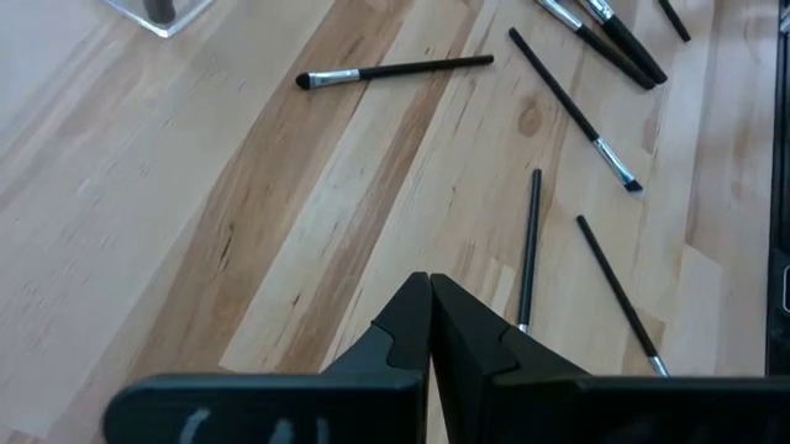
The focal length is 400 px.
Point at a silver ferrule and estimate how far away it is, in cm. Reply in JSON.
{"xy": [626, 178], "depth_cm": 29.5}
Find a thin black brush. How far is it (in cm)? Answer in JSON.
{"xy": [630, 312], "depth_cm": 26.7}
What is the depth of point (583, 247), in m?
0.270
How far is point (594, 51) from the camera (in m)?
0.323
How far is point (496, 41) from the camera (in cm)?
28.9
